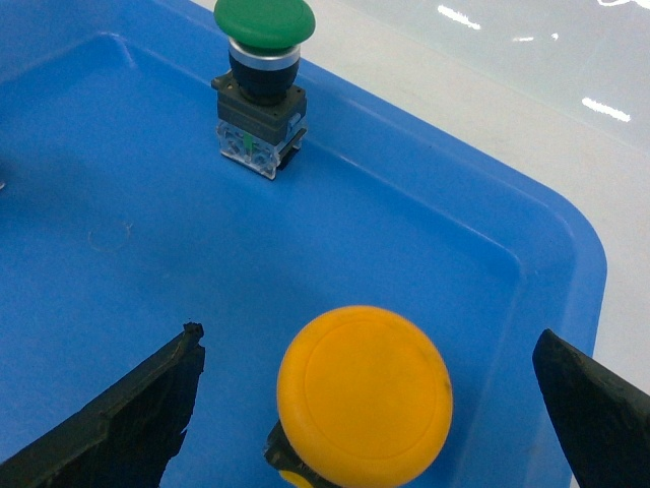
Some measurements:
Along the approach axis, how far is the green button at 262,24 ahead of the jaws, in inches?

about 3.8in

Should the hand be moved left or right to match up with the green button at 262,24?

left

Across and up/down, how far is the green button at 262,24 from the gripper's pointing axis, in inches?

left 1.4in and up 2.7in

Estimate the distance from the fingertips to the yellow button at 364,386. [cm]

about 1.7cm

